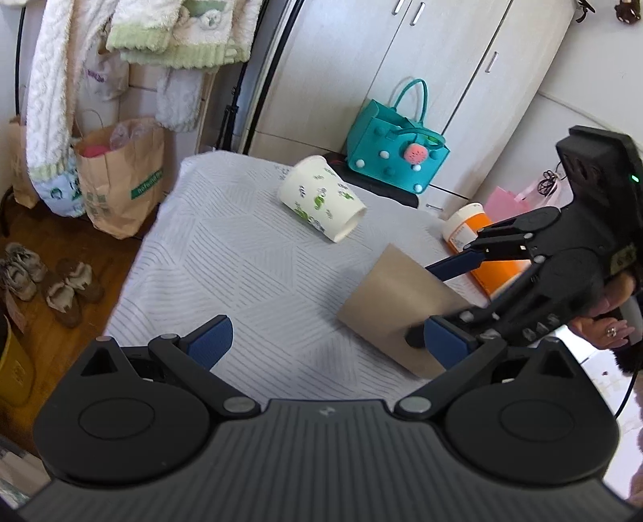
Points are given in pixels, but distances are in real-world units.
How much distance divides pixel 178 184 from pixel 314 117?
743 mm

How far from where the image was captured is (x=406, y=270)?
21.9cm

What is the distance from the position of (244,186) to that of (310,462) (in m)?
0.330

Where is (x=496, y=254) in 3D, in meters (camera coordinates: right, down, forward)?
(0.141, 0.005, 0.219)

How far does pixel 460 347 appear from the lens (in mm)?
102

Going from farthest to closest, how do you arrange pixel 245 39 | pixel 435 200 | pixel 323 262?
pixel 435 200 > pixel 245 39 > pixel 323 262

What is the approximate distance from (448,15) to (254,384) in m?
1.121

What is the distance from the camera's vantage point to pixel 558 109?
84.7 cm

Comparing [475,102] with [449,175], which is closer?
[475,102]

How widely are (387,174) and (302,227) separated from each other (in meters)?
0.662

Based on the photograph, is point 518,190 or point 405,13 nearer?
point 405,13

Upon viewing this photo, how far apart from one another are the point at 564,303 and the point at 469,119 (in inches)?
44.51

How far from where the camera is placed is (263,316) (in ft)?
0.739

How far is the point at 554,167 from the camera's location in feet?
2.846

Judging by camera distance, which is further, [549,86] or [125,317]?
[549,86]

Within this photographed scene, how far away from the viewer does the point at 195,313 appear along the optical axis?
200mm

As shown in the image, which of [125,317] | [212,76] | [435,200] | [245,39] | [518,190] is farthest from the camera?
[435,200]

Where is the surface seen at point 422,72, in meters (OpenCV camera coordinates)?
(0.334, -0.601, 0.862)

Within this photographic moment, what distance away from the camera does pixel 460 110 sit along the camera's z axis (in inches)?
38.28

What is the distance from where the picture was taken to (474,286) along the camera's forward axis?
38.5 cm

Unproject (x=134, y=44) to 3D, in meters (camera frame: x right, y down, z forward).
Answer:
(-0.315, -0.338, 0.333)

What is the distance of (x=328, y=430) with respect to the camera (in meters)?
0.052

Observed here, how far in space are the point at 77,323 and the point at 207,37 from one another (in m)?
0.894
